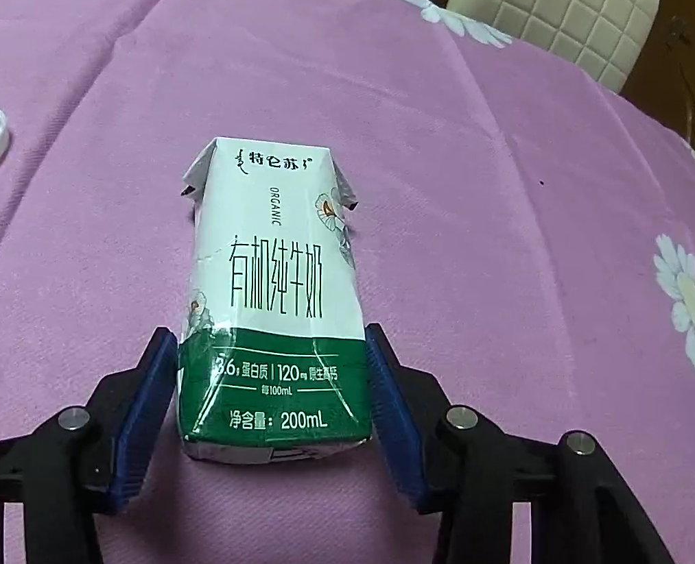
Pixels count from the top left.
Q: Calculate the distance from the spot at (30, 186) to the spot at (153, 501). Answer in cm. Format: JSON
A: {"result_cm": 13.5}
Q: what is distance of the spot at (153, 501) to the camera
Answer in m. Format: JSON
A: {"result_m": 0.104}
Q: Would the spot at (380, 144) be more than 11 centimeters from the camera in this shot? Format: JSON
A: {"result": true}
